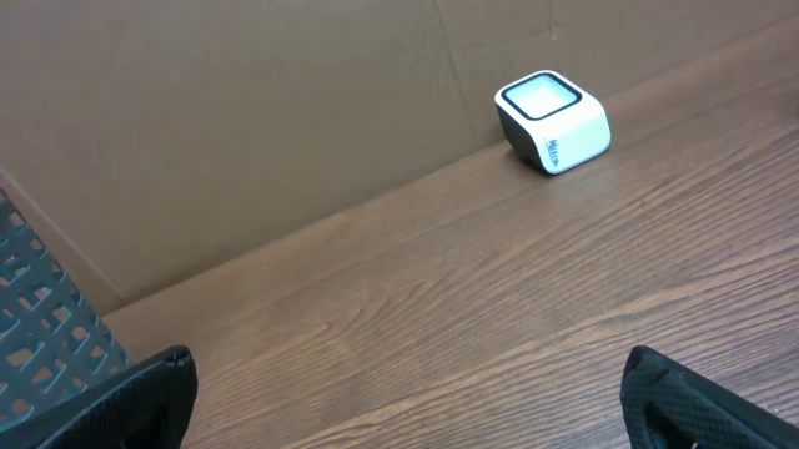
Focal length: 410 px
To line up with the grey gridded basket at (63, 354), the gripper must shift left.
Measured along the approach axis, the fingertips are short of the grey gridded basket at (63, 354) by 15.6 centimetres.
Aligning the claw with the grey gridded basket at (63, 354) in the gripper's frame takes 25.3 centimetres to the left and 14.8 centimetres down.
